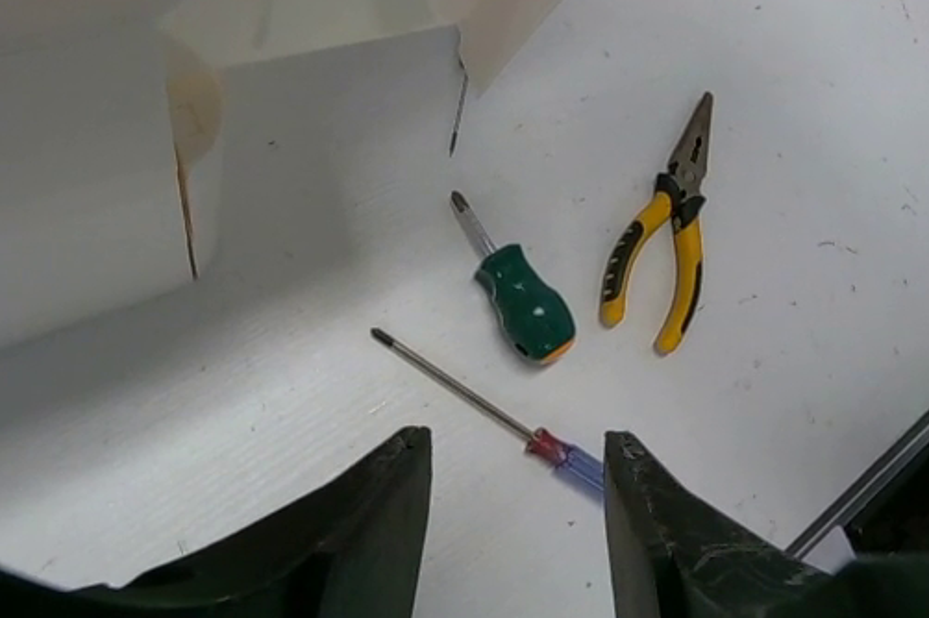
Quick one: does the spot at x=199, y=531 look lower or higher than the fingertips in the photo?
lower
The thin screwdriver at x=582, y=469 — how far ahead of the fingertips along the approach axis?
11.8 cm
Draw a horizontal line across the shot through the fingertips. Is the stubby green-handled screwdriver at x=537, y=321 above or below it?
above
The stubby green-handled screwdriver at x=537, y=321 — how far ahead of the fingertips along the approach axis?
16.3 cm
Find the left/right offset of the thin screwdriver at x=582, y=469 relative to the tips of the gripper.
right by 2.6 cm
